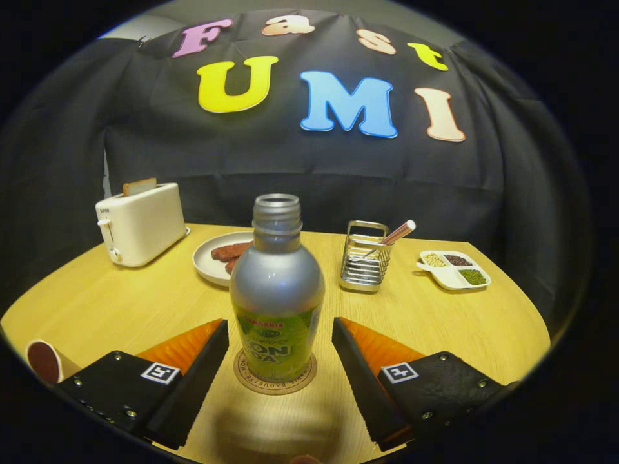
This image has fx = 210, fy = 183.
(1) The silver bottle located at (277,289) from the white toaster located at (142,222), distance?
(a) 74.0 in
(b) 16.0 in
(c) 34.4 in
Solution: (b) 16.0 in
(2) The wooden table located at (124,303) to the round cork coaster located at (276,388), how far?
(a) 6.5 in
(b) 11.8 in
Solution: (b) 11.8 in
(3) How far is the round cork coaster located at (276,388) from me, looking through this camera?
(a) 5.7 in
(b) 12.5 in
(c) 27.3 in
Solution: (a) 5.7 in
(4) Tell me how far it is between the spot at (239,348) and the spot at (440,267).
(a) 9.2 in
(b) 3.2 in
(c) 5.5 in
(d) 15.6 in
Solution: (d) 15.6 in
